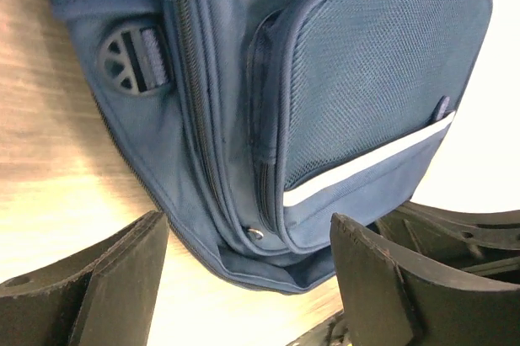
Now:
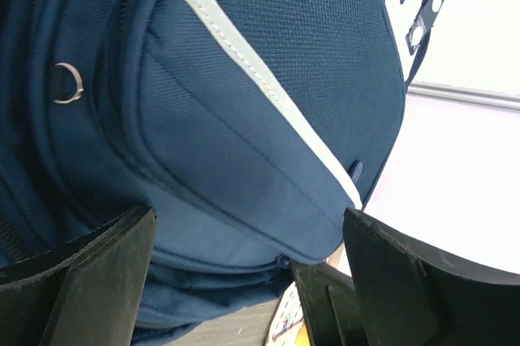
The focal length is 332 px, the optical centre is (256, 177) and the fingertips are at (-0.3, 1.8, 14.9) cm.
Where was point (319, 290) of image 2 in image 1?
[397, 223]
